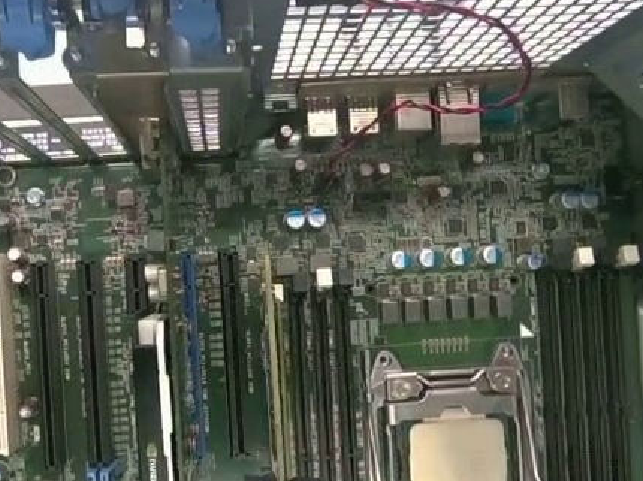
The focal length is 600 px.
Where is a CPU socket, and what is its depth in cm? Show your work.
Location: (453, 462)
Opposite edges: (370, 463), (536, 453)
Apparent span = √((536 − 370)² + (463 − 453)²) = 166 px
Actual span ≈ 7.6 cm
Depth = focal length × actual span ÷ apparent span = 600 × 7.6 ÷ 166 = 27.5 cm
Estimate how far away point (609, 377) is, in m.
0.268
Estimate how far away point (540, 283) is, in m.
0.268
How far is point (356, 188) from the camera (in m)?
0.266
